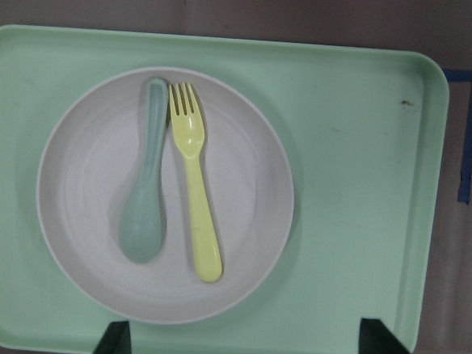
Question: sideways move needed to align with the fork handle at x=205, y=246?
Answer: Left by 0.021 m.

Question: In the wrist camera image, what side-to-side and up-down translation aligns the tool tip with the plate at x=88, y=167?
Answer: Left by 0.118 m, then up by 0.066 m.

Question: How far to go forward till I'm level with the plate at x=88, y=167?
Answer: Approximately 0.159 m.

